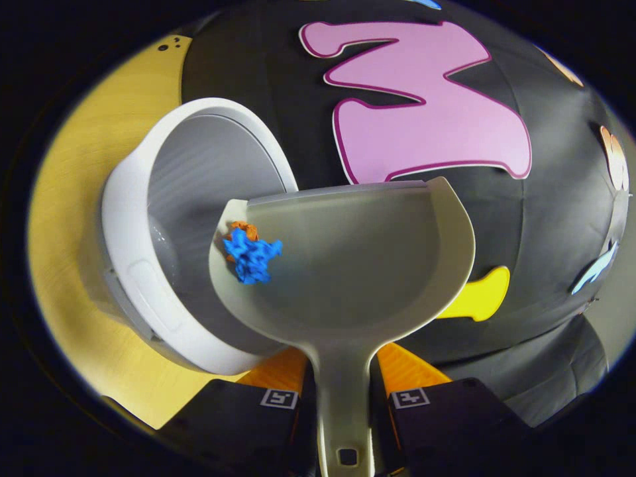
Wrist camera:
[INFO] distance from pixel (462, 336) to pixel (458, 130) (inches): 21
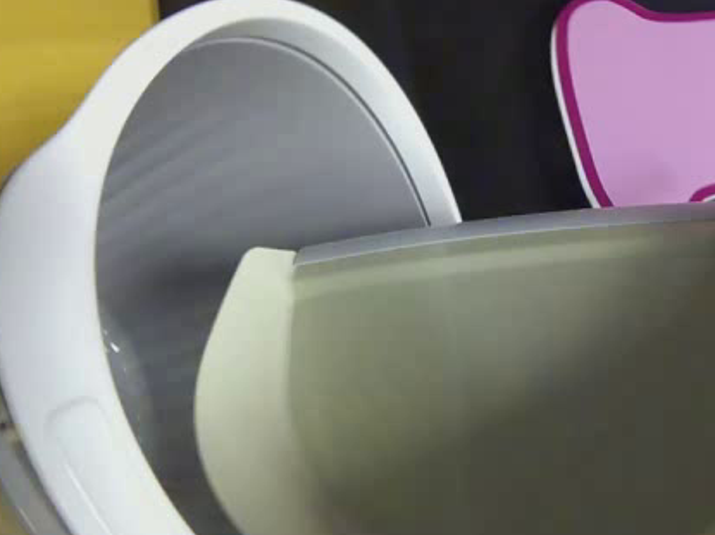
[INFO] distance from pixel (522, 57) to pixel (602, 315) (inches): 8
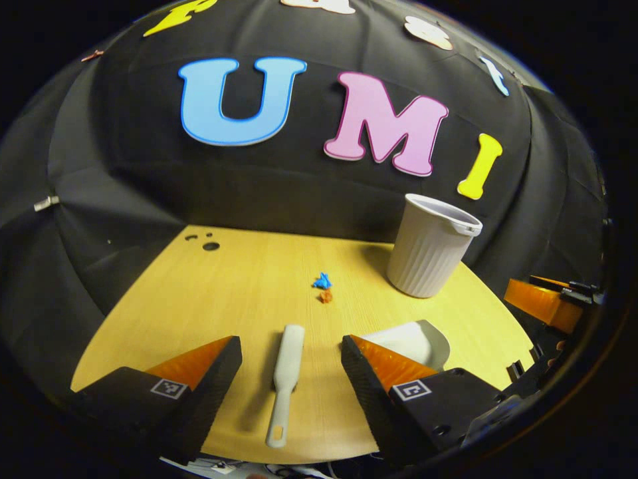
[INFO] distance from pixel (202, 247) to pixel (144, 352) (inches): 16
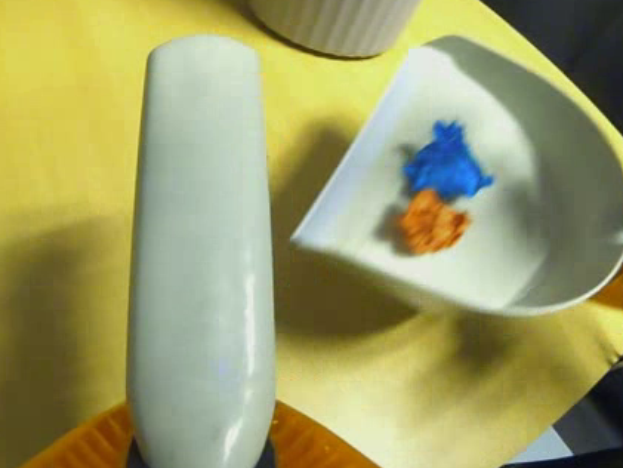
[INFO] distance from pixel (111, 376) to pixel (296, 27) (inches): 15
